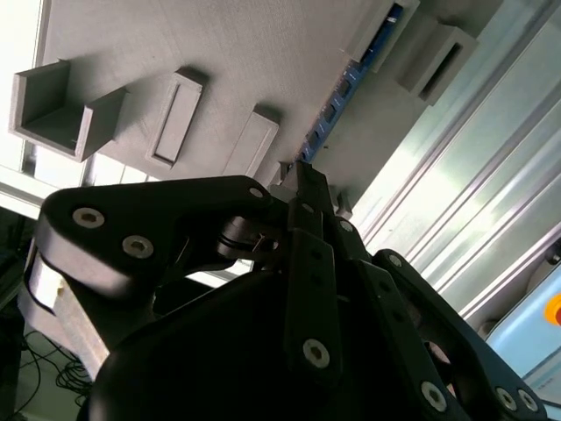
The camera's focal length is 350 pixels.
From where the picture was taken, the spot at (520, 85) is about 0.201 meters away.
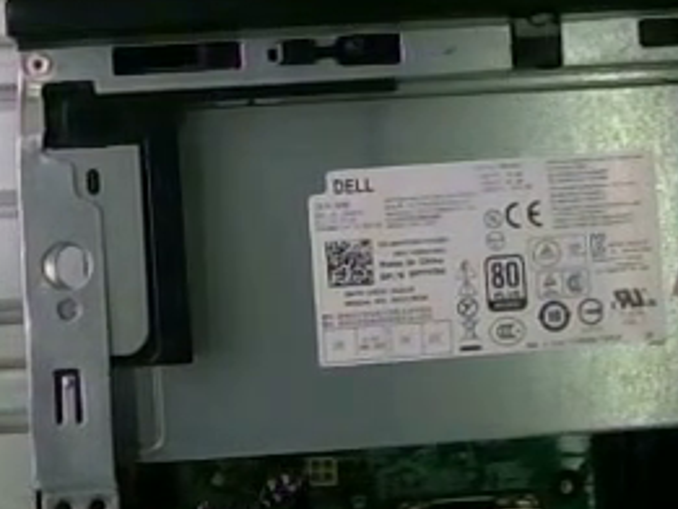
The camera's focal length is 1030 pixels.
From where the picture was taken, the spot at (526, 245) is about 0.234 meters away.
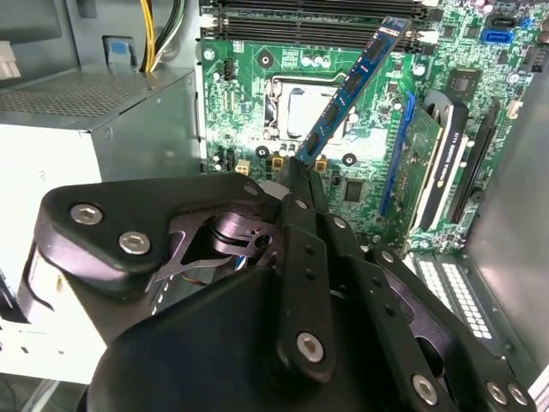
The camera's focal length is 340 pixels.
From where the picture was taken, the spot at (29, 268) is about 0.077 meters away.
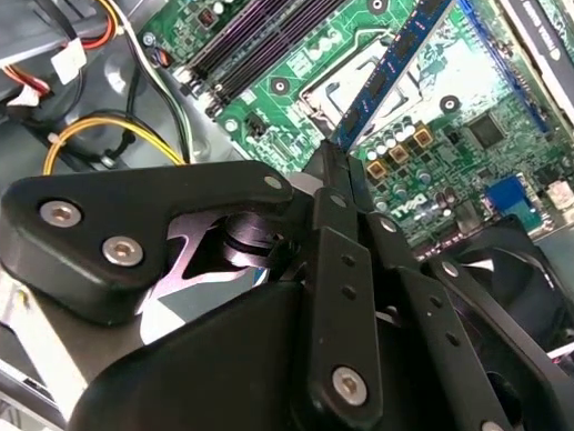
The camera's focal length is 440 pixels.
From where the picture was taken, the spot at (54, 314) is about 0.071 meters away.
